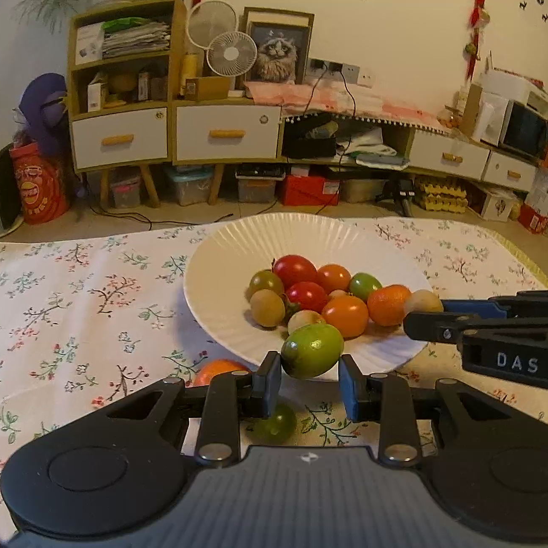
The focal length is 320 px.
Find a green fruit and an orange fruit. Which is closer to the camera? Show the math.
Green fruit: pixel (310, 353), depth ~ 14.7 cm
Orange fruit: pixel (387, 301), depth ~ 23.0 cm
Compare the depths: 14.7 < 23.0
Answer: green fruit
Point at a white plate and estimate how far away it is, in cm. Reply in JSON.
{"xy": [221, 269], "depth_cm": 26.4}
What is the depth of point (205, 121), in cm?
91.5
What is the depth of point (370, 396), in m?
0.102
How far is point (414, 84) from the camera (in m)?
1.227
